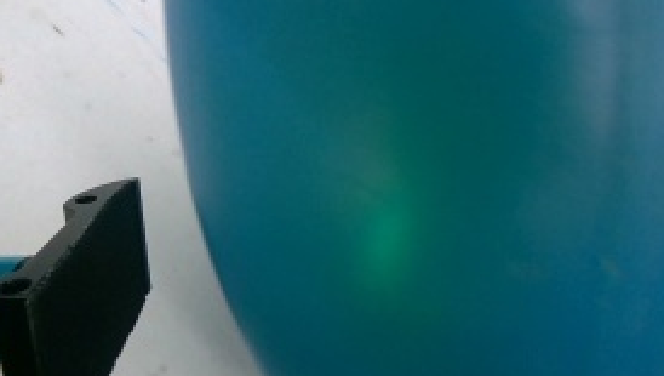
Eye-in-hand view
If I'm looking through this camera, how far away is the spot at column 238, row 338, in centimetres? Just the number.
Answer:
18.4
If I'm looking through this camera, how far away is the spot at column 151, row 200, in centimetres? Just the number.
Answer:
19.6
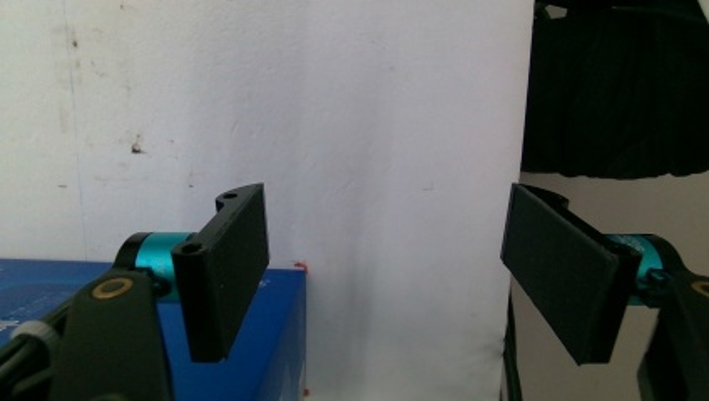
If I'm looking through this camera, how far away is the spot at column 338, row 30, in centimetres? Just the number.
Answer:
23.5
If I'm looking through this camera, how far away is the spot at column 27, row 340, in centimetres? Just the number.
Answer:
6.2
